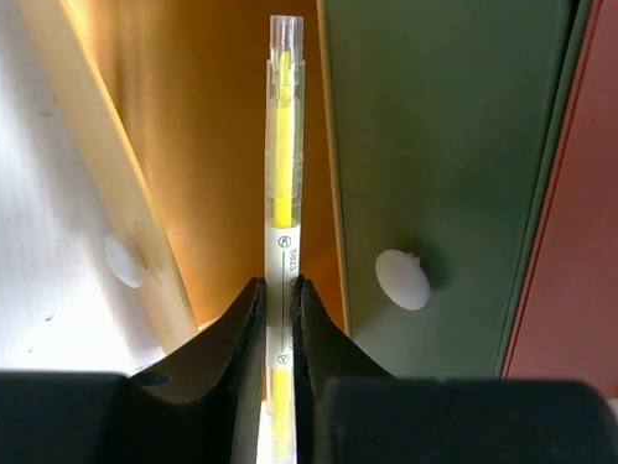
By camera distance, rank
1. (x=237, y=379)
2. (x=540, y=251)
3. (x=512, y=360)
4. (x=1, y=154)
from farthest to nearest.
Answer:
(x=1, y=154) → (x=512, y=360) → (x=540, y=251) → (x=237, y=379)

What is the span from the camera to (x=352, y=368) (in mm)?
82

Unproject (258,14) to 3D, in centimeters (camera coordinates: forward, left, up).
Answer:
(20.3, 2.1, 9.2)

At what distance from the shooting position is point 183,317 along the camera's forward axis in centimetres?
16.8

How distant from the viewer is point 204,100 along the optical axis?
0.207 m

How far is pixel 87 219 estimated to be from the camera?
0.661 ft

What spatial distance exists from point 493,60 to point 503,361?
86 mm

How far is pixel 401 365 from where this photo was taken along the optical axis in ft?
0.631

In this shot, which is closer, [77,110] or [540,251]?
[540,251]

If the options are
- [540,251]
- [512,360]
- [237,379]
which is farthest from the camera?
[512,360]

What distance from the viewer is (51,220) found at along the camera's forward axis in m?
0.192

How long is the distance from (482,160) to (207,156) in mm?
137

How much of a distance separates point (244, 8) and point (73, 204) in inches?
4.20

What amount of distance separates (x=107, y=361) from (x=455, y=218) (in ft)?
0.631

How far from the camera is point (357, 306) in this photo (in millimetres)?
199

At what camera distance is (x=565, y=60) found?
0.089 meters

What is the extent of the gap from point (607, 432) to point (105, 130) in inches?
5.20

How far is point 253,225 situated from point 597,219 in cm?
18.0

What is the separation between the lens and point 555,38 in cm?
8.8

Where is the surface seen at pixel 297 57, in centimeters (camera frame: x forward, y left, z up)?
(12.2, 0.3, 4.4)

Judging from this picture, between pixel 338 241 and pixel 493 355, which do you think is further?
pixel 338 241

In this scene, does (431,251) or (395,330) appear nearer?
(431,251)

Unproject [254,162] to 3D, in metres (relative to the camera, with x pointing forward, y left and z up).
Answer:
(0.236, 0.027, 0.034)
